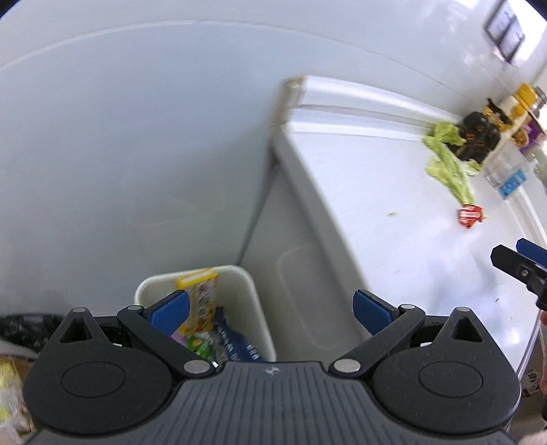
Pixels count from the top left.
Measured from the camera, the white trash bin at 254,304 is 42.4 cm away.
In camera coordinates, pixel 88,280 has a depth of 40.8 cm.
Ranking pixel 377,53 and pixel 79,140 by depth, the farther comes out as pixel 377,53.
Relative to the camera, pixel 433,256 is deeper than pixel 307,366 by 16.6 cm.
